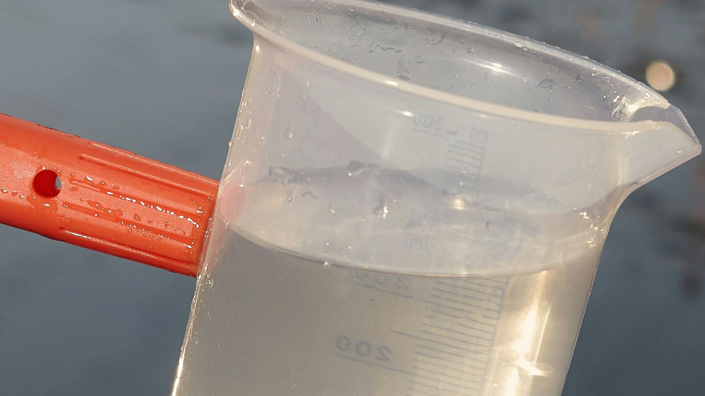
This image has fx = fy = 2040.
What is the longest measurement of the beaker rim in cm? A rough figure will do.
10
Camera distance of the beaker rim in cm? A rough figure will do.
46
